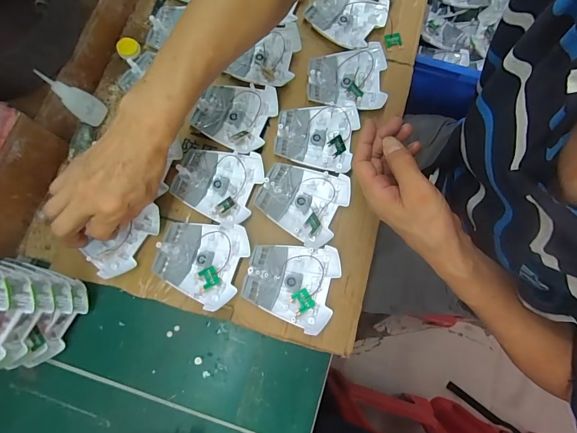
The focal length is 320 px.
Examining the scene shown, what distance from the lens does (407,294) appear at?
0.55m

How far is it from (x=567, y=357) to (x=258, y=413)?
0.33 metres

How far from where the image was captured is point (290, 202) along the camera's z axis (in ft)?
1.37

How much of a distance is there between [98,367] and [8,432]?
117mm

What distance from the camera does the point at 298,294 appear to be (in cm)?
38.4

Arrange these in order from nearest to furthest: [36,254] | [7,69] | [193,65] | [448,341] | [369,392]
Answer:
1. [193,65]
2. [7,69]
3. [36,254]
4. [369,392]
5. [448,341]

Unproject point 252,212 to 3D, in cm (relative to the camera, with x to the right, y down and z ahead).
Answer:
(-4.6, -0.5, 41.1)

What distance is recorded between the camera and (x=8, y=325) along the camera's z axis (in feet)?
1.03

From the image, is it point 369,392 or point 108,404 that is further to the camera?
point 369,392

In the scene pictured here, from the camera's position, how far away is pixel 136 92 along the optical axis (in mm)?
306

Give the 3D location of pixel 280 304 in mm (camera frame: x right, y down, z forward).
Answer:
(-10, 106, 385)

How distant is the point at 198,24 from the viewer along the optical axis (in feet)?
0.94

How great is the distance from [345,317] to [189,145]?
1.010ft

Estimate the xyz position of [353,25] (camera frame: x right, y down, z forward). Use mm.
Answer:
(97, -283, 474)

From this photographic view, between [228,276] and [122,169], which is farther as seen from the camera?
[228,276]

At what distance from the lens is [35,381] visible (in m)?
0.38

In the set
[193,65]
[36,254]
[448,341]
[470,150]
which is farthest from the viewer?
[448,341]

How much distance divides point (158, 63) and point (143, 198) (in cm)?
13.2

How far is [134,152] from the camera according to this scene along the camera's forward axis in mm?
313

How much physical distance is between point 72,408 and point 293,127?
1.438 ft

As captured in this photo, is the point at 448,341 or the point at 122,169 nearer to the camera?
the point at 122,169

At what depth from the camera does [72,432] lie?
1.207 feet

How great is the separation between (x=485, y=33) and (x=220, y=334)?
0.73 meters
